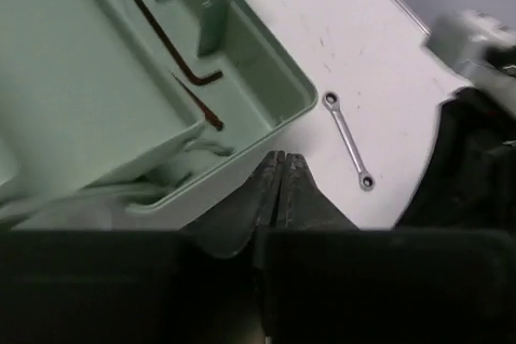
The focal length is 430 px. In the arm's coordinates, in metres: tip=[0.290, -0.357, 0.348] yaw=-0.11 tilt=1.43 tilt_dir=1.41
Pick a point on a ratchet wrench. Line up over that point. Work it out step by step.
Ratchet wrench: at (331, 102)
Spot straight below the gripper: (198, 291)
Gap right in the picture: about 0.145 m
Gap up in the picture: about 0.241 m
Picture right, in the arm's axes = (cos(yaw), sin(yaw)) = (cos(-0.11), sin(-0.11)) = (0.994, -0.110)
Picture up, in the arm's axes = (-sin(yaw), cos(yaw)) = (0.110, 0.994)
Move = gap right * picture right + gap up * picture up = 0.145 * (0.994, -0.110) + 0.241 * (0.110, 0.994) = (0.171, 0.224) m
Target = tip + move = (0.290, -0.357) + (0.171, 0.224) = (0.461, -0.133) m
Distance to move = sqrt(0.171^2 + 0.224^2) = 0.282 m
Already lined up (within 0.02 m)? 0.282 >= 0.02, so no
